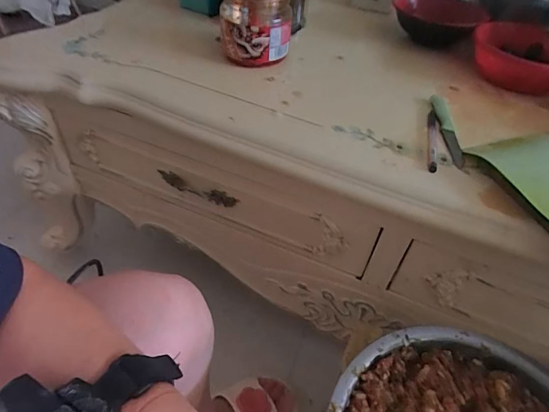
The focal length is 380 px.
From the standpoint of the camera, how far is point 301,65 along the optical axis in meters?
0.626

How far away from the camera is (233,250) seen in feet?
2.228

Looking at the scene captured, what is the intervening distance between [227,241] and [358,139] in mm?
306

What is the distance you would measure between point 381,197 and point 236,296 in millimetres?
504

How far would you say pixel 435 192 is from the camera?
1.361 ft

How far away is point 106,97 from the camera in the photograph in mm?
543

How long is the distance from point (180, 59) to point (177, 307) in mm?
503

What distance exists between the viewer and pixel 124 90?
530 mm

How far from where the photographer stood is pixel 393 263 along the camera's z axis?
1.763 ft

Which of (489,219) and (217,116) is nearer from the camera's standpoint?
(489,219)

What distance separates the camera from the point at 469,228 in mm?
417

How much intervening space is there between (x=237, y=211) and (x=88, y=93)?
27.9 cm

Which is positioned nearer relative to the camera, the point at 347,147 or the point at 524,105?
the point at 347,147

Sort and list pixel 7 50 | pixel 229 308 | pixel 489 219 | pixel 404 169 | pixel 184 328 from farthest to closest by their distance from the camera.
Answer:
pixel 229 308 > pixel 7 50 > pixel 404 169 > pixel 489 219 > pixel 184 328

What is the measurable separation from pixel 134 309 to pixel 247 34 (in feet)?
1.356

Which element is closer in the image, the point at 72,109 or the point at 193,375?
the point at 193,375

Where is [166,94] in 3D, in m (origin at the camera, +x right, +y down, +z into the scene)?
(-0.152, -0.157, 0.532)

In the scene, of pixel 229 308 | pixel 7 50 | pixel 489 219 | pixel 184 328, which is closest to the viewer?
pixel 184 328

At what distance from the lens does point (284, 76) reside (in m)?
0.567

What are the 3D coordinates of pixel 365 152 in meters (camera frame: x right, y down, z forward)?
(0.111, -0.066, 0.463)

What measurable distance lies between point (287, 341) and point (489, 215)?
0.515 meters

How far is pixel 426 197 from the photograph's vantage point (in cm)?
41.6

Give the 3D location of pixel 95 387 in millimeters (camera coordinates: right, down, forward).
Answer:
(-101, 103, 218)
